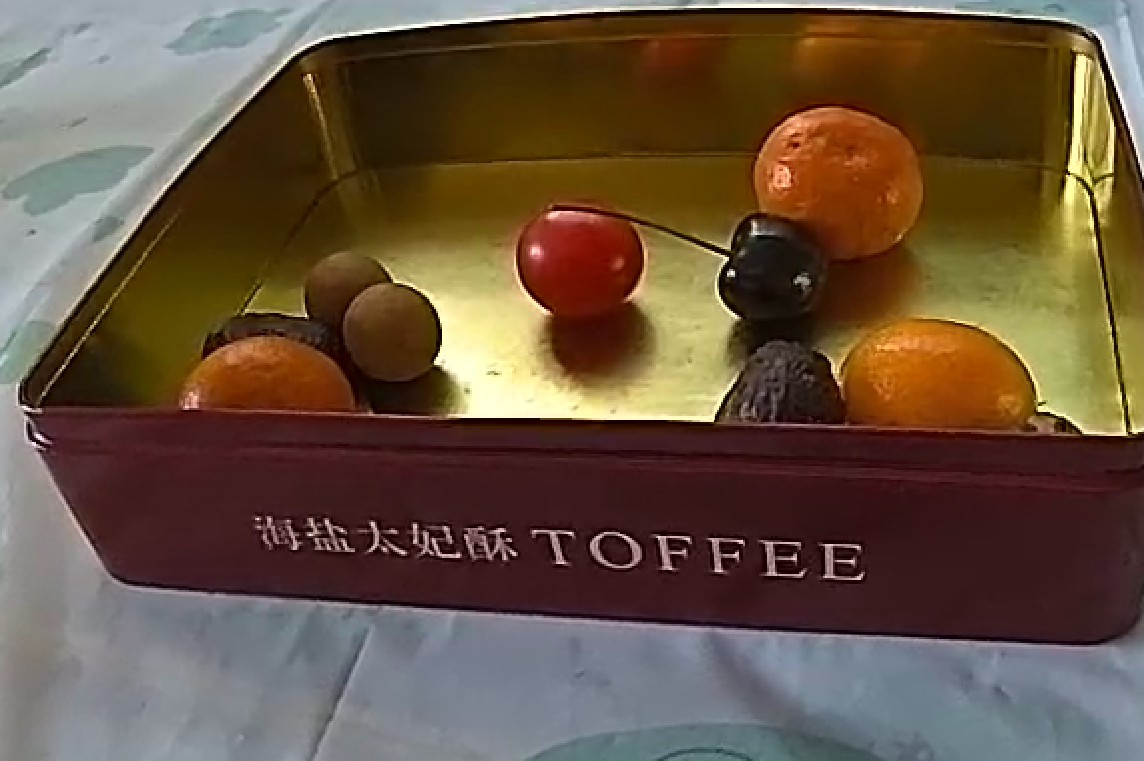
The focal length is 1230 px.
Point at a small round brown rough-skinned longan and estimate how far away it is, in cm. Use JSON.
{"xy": [391, 333], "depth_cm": 28.1}
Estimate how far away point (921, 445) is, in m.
0.198
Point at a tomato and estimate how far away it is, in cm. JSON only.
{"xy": [580, 261], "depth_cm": 29.0}
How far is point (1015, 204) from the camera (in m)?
0.331
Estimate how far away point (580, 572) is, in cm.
23.0
